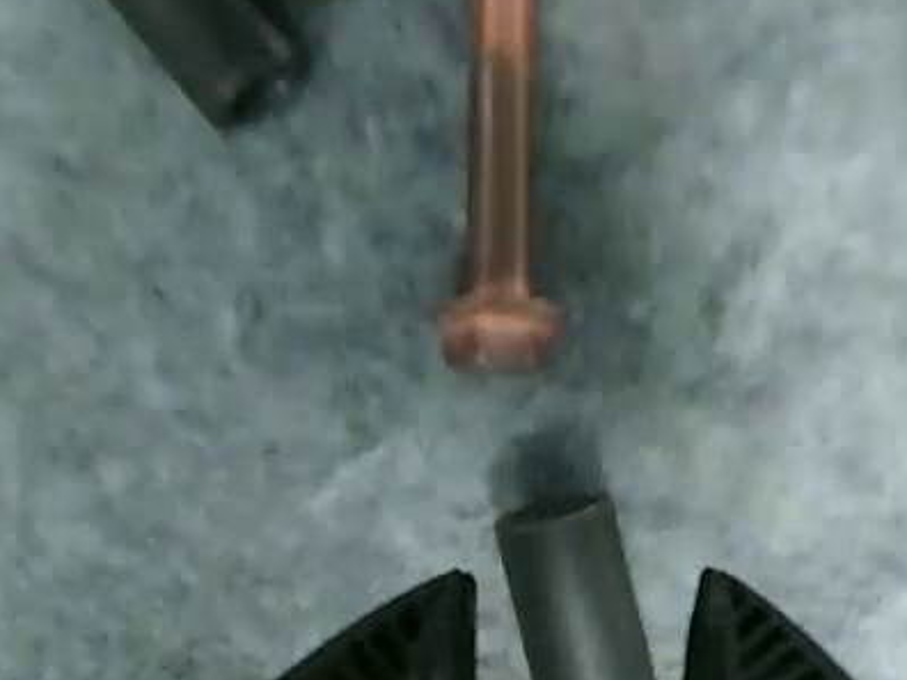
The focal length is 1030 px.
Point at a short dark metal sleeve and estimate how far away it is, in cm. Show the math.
Pixel: (576, 614)
Endpoints: (520, 635), (637, 605)
Span in the image = sqrt((637 - 520)**2 + (635 - 605)**2) = 121 px
Real span ~ 1.6 cm
Distance = focal length * real span / span in the image = 1030 * 1.6 / 121 = 13.6 cm
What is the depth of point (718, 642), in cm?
11.3
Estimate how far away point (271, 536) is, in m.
0.15
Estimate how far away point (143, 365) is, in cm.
15.1
